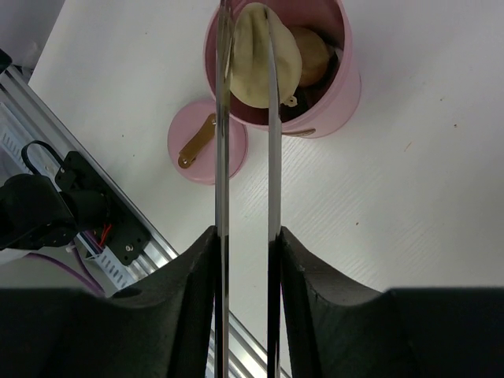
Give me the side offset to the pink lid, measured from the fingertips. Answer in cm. It's 7.0 centimetres left.
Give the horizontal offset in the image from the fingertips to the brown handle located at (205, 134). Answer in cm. 5.0 centimetres left or so.
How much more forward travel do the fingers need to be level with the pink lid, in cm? Close to 23.0 centimetres.
